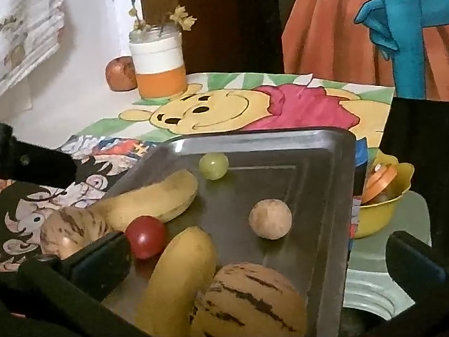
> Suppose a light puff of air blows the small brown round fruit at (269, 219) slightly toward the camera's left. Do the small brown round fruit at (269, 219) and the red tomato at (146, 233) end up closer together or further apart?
Closer together.
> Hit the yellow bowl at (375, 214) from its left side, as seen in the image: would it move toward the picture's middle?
No.
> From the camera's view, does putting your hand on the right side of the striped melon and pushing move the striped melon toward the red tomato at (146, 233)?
Yes.
